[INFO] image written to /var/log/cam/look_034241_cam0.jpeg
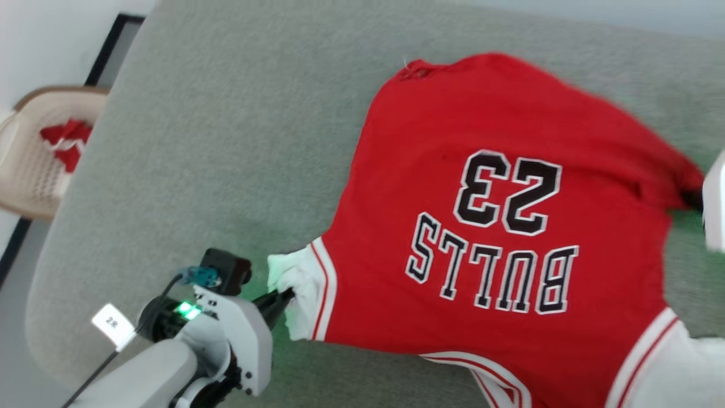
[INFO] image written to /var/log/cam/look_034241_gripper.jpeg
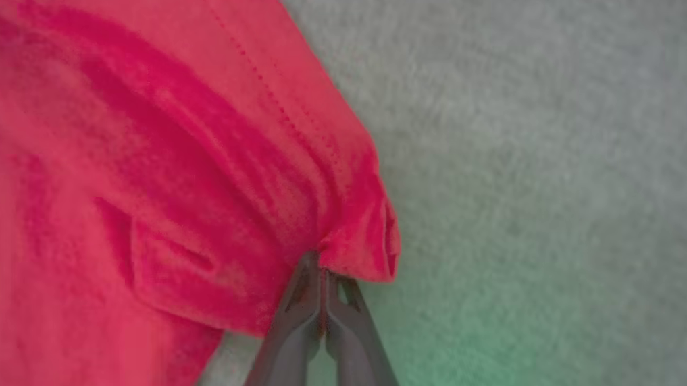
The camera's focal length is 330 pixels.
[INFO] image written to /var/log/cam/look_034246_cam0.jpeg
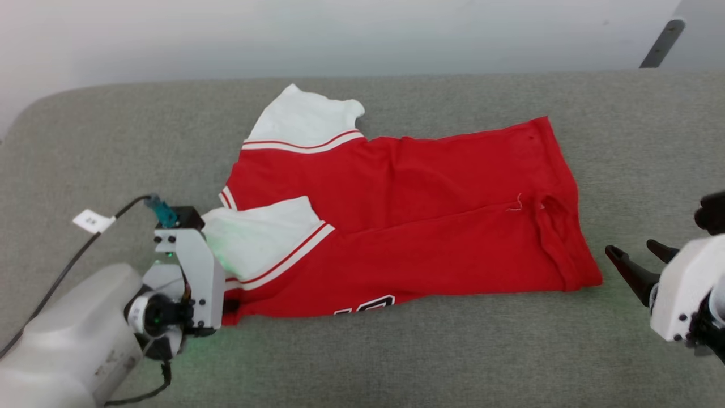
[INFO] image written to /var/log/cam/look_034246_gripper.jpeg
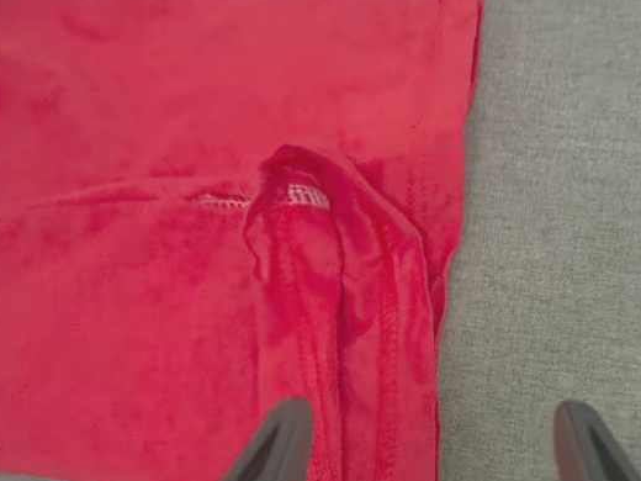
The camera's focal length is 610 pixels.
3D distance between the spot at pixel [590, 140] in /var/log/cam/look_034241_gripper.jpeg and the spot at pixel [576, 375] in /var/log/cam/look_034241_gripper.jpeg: 72 mm.
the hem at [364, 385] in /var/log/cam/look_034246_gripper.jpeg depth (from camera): 174 mm.
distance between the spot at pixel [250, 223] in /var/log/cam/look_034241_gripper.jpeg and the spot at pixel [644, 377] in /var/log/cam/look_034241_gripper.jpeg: 131 mm.
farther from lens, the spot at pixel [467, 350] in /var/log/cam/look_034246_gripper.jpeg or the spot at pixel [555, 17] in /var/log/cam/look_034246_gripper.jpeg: The spot at pixel [555, 17] in /var/log/cam/look_034246_gripper.jpeg.
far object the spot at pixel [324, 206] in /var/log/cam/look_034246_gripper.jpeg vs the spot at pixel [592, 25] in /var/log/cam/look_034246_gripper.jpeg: The spot at pixel [592, 25] in /var/log/cam/look_034246_gripper.jpeg.
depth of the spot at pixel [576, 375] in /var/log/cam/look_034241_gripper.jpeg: 103 mm.
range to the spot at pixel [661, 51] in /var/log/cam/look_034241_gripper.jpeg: 110 mm.
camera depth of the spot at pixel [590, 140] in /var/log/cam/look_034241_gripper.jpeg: 106 mm.
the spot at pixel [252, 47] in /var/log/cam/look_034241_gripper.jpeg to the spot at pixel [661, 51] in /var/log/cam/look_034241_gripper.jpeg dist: 129 mm.
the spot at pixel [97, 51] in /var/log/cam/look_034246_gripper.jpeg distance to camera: 273 mm.
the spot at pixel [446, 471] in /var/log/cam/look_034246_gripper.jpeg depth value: 169 mm.
